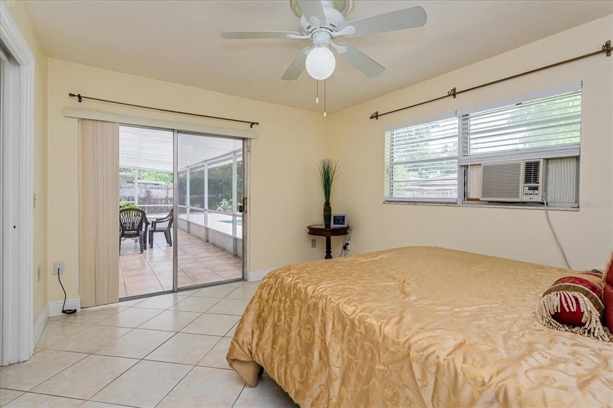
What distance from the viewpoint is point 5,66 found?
1888mm

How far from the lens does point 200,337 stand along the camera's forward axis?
2.34 metres

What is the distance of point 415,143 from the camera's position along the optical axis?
3.33 meters

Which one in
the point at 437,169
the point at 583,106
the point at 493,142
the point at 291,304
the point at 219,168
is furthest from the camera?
the point at 219,168

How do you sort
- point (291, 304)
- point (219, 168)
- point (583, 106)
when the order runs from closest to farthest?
point (291, 304) < point (583, 106) < point (219, 168)

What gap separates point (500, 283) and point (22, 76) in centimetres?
316

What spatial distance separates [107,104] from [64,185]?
89 centimetres

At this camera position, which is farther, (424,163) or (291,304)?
(424,163)

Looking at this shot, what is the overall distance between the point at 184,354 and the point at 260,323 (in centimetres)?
81

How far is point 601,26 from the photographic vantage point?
203cm

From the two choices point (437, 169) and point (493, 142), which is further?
point (437, 169)

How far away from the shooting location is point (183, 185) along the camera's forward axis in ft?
11.4

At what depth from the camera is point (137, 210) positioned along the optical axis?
128 inches

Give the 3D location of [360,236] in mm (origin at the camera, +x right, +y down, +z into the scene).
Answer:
(732, 446, 3969)

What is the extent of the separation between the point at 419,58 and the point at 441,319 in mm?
2430

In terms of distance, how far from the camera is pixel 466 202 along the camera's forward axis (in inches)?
111

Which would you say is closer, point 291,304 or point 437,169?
point 291,304

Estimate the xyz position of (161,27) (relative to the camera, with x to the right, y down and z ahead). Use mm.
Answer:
(-1090, -1334, 2191)

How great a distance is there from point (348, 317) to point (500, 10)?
2.25 meters

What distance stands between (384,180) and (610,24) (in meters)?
2.18

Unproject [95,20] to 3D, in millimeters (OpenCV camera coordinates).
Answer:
(-1538, -1341, 2117)

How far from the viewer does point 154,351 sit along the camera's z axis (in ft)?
6.90

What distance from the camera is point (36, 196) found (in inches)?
88.0
